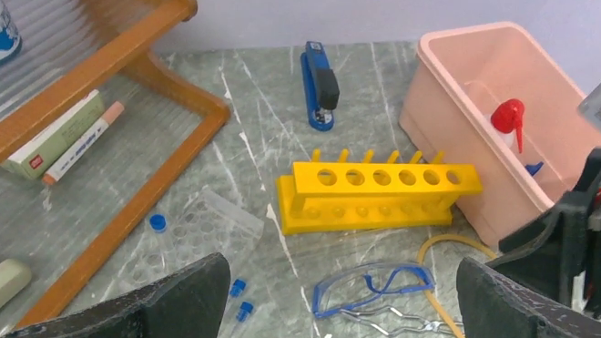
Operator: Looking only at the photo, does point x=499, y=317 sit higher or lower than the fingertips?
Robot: Lower.
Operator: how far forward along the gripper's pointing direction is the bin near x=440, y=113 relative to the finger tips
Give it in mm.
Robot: 350 mm.
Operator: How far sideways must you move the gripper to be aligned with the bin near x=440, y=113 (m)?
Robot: Right: 0.111 m.
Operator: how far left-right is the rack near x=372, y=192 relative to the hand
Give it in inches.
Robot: Right: 0.8 in.
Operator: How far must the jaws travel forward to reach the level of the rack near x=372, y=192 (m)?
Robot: 0.211 m.
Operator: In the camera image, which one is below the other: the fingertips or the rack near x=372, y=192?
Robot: The fingertips.
